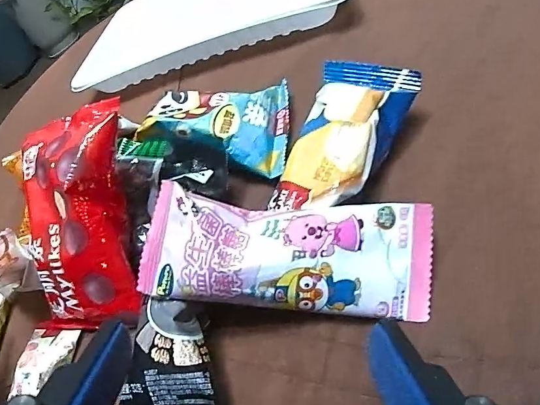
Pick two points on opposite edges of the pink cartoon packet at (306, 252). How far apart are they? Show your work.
Real span ≈ 11.7 cm
Edges: (147, 238), (431, 263)
Span in pixels = √((431 - 147)² + (263 - 238)²) = 285 px
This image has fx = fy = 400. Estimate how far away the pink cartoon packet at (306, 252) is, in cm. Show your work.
Depth = focal length × real span / span in pixels = 400 × 11.7 / 285 = 16.4 cm
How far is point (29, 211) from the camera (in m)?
0.194
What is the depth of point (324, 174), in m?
0.178
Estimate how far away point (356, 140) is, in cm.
18.0
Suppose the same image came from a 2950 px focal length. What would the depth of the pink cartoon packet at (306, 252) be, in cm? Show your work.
Depth = focal length × real span / span in pixels = 2950 × 11.7 / 285 = 121.1 cm
